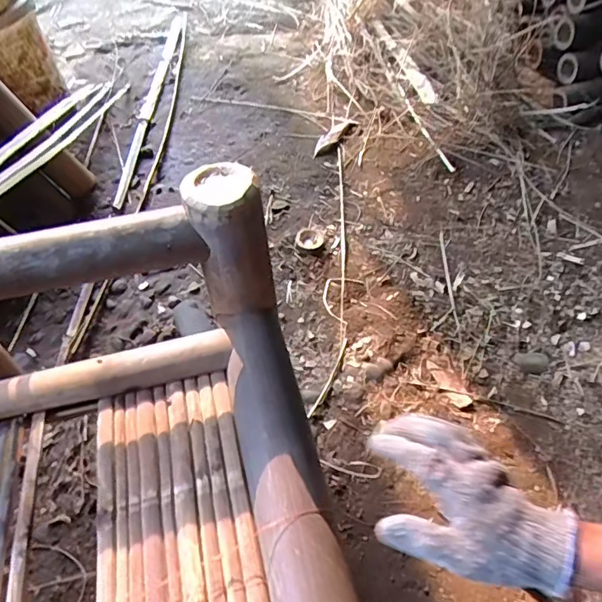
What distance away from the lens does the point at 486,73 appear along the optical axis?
1306 mm

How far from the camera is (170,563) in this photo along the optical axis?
0.42 m

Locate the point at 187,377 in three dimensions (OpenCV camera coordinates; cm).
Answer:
(-12.4, 8.5, 54.1)

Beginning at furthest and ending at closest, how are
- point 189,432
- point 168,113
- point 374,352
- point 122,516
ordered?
point 168,113, point 374,352, point 189,432, point 122,516

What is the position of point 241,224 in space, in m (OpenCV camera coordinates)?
(-0.057, -0.073, 0.471)

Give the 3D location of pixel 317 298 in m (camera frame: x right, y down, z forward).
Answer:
(0.033, -0.006, 1.009)

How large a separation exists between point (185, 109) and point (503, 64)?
89.8 centimetres

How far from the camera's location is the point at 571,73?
131.9cm

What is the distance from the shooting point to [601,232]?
1090mm

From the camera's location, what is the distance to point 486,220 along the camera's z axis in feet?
3.73

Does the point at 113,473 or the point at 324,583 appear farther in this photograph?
the point at 113,473

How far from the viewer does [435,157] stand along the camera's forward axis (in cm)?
124.8

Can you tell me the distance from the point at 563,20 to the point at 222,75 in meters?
0.98

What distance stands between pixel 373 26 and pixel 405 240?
798mm

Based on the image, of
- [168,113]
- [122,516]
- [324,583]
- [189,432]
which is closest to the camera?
[324,583]

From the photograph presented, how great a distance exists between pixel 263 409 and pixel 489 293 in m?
0.68

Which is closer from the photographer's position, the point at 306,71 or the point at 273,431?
the point at 273,431

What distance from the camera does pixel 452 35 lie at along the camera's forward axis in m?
1.34

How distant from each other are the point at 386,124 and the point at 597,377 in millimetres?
828

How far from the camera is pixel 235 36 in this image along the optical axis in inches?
66.46

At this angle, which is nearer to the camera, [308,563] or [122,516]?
[308,563]

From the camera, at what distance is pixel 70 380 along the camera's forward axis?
0.52 m

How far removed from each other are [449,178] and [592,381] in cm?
58.7
